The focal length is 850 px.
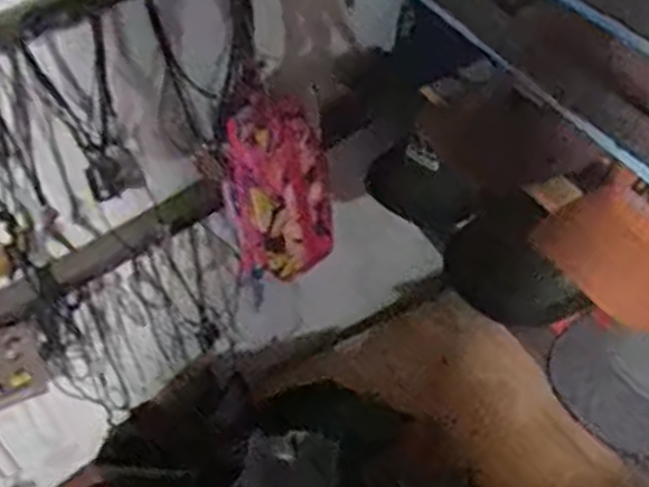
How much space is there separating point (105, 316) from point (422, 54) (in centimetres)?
49.8

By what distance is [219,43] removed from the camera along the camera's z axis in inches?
36.53

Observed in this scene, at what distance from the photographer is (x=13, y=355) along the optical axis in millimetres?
914

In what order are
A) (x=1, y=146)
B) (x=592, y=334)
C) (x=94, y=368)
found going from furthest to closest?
(x=94, y=368) > (x=592, y=334) > (x=1, y=146)

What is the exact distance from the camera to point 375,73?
1053 millimetres

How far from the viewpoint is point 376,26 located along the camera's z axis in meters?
1.02

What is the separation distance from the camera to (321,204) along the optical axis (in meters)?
0.93

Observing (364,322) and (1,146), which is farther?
(364,322)

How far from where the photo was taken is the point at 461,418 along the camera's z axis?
1.17 metres

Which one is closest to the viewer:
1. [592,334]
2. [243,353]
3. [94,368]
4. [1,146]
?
[1,146]

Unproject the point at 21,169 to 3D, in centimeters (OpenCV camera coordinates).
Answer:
(-30.0, -7.3, 86.1)

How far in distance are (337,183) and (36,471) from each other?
545 millimetres

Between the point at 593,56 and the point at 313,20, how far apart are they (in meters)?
0.37

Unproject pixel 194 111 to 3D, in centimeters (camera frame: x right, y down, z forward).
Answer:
(-13.6, -13.8, 90.3)

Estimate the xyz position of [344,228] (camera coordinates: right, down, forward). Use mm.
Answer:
(27, -20, 1177)

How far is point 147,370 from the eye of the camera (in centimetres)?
111.0

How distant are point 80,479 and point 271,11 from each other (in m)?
0.59

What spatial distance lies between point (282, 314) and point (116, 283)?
302 millimetres

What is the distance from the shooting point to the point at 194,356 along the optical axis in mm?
1095

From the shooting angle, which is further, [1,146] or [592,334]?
[592,334]

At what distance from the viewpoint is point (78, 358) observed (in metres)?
1.00

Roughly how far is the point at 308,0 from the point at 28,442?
63.6 centimetres

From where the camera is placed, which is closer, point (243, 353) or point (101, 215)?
point (101, 215)
